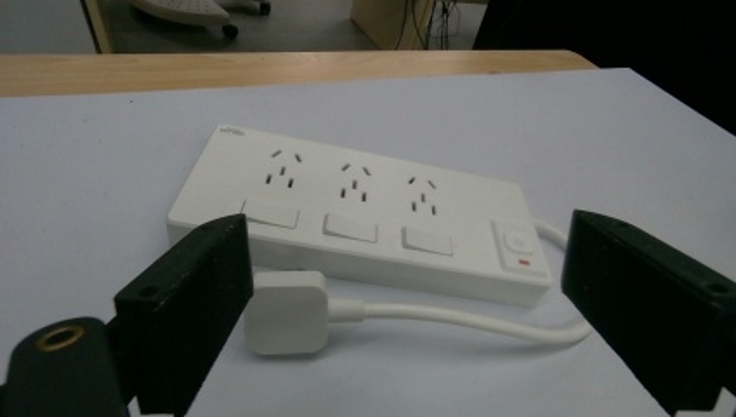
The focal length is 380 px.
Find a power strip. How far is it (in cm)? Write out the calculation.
Position in the image: (374, 219)
Endpoints: (186, 183), (541, 255)
Span in the image = √((541 - 186)² + (255 - 183)²) = 362 px
Physical span ≈ 20.9 cm
Distance = focal length · physical span / span in the image = 380 · 20.9 / 362 = 21.9 cm
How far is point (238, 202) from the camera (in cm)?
20.1
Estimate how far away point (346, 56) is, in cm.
43.9
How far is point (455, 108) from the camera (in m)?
0.37
